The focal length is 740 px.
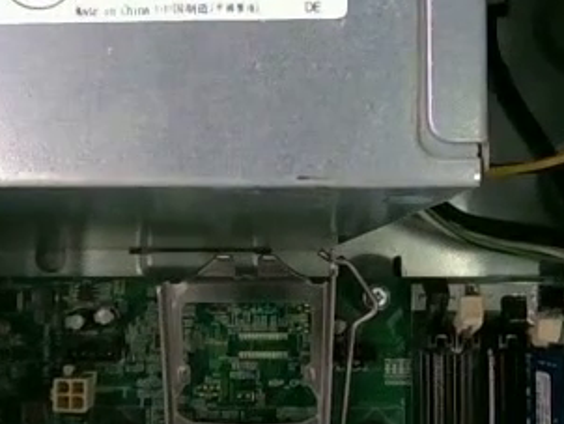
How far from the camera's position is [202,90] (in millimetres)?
87

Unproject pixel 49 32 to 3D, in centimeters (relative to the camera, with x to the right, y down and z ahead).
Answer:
(-2.7, -2.1, 8.6)

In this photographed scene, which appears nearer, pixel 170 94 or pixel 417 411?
pixel 170 94

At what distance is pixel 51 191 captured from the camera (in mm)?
90

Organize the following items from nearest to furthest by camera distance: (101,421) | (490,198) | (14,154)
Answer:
(14,154) → (101,421) → (490,198)

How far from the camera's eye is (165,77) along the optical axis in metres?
0.09

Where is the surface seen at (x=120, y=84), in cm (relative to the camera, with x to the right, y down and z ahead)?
(-1.9, -1.5, 8.6)

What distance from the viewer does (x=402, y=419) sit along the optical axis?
0.23 meters

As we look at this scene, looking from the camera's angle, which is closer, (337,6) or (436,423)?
(337,6)

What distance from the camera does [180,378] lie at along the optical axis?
0.723 ft

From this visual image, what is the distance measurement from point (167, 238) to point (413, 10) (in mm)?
108

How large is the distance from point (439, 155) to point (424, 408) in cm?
15.3

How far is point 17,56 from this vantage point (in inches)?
3.37

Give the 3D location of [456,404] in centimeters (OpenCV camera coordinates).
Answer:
(5.3, 5.8, 22.3)

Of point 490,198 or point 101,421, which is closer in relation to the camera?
point 101,421

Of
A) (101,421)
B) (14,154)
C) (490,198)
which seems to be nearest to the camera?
(14,154)

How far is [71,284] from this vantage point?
0.22 meters

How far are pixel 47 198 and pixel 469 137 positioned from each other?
0.05 metres

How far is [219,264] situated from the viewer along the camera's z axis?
0.23m

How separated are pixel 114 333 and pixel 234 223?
0.316 feet

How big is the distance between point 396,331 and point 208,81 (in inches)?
6.13

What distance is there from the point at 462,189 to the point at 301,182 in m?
0.02

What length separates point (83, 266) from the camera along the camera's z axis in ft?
0.75
